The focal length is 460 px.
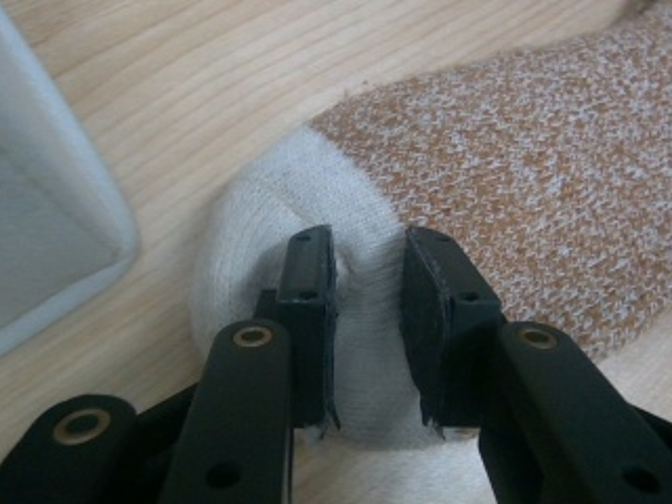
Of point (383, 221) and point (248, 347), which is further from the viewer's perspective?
point (383, 221)

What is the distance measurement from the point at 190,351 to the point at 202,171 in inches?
2.06

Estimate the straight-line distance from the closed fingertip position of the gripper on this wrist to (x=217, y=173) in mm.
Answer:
56

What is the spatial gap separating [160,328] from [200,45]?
9.3 centimetres

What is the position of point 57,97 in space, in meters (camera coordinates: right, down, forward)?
(-0.080, -0.045, 0.129)

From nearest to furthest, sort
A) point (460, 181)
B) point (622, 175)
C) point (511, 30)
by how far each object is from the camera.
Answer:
point (460, 181), point (622, 175), point (511, 30)

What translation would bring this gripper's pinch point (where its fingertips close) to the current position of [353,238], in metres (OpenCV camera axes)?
(-0.003, -0.011, -0.009)

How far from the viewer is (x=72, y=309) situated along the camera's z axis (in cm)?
11.4

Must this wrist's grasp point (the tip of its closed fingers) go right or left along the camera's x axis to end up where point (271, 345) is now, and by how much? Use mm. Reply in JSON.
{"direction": "left", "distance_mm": 17}

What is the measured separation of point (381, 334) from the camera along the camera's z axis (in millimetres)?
101

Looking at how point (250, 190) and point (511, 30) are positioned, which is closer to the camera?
point (250, 190)

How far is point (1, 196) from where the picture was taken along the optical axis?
6.9cm

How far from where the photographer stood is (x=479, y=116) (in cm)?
14.2

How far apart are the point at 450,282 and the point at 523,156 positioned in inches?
3.15

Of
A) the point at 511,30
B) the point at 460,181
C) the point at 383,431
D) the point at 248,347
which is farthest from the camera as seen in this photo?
the point at 511,30

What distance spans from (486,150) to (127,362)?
11.7 cm

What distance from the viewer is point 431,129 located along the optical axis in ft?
0.421

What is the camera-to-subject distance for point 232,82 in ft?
0.475

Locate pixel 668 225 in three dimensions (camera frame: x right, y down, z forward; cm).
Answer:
(10.4, -0.8, 14.4)

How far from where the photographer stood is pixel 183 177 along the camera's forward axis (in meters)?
0.132

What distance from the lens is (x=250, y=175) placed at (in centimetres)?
11.2

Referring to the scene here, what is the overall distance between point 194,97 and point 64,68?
0.040 m

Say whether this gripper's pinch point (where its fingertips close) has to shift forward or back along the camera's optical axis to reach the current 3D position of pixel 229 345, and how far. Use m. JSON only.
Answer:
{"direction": "back", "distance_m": 0.045}

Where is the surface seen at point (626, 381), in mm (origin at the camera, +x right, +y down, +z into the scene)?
(84, 38, 133)

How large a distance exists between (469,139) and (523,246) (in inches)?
1.51

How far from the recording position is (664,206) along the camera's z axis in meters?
0.147

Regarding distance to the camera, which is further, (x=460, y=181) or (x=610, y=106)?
(x=610, y=106)
